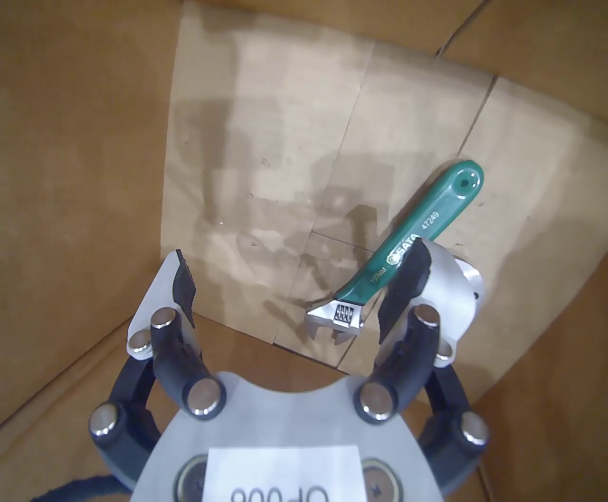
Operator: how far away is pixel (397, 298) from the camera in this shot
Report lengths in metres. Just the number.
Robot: 0.092
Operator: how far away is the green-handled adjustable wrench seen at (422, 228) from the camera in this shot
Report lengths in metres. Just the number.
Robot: 0.127
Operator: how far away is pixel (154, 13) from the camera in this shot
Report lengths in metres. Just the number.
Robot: 0.111
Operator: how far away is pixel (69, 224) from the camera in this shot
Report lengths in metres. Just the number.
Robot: 0.117
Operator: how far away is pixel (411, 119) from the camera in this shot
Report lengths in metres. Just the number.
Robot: 0.117
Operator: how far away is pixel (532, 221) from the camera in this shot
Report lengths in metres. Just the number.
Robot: 0.120
